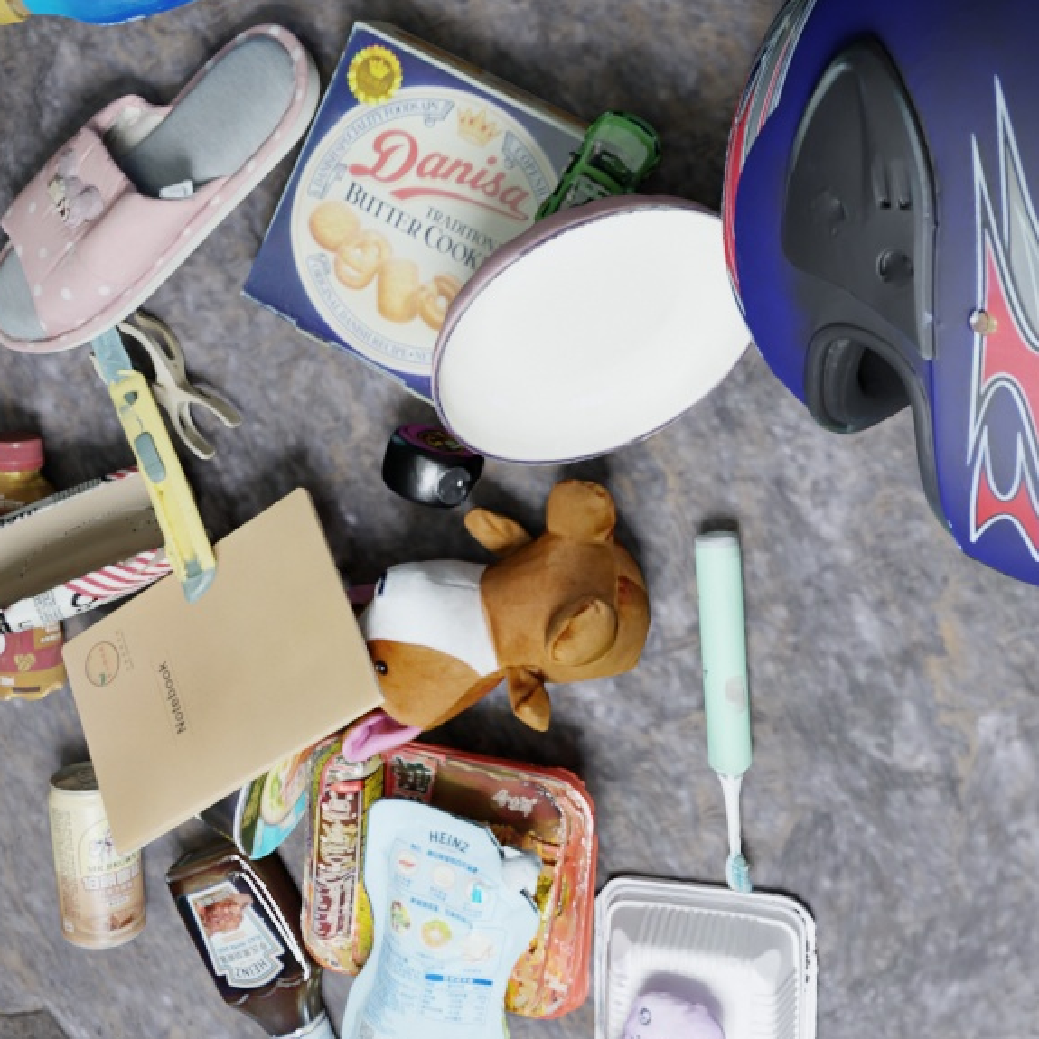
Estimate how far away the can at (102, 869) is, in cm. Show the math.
Endpoints: (86, 761), (108, 948)
Physical size ≈ 12.8 cm
Size in pixels = √((108 - 86)² + (948 - 761)²) = 188 px
Focal length ≈ 1660 px
Distance = focal length × physical size / size in pixels = 1660 × 12.8 / 188 = 113.0 cm
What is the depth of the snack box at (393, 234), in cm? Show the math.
Endpoints: (477, 70), (325, 344)
Physical size ≈ 18.3 cm
Size in pixels = √((477 - 325)² + (344 - 70)²) = 313 px
Distance = focal length × physical size / size in pixels = 1660 × 18.3 / 313 = 97.1 cm
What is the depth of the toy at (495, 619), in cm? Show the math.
Endpoints: (358, 619), (650, 619)
Physical size ≈ 17.1 cm
Size in pixels = 650 - 358 = 292 px
Distance = focal length × physical size / size in pixels = 1660 × 17.1 / 292 = 97.2 cm
